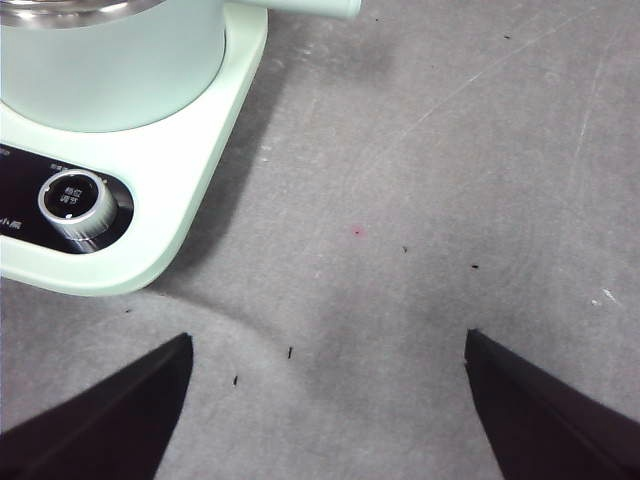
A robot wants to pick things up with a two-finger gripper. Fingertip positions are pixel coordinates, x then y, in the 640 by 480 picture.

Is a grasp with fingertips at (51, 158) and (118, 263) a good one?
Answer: No

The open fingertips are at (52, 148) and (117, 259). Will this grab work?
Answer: No

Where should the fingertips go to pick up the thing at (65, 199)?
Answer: [[25, 227], [139, 194]]

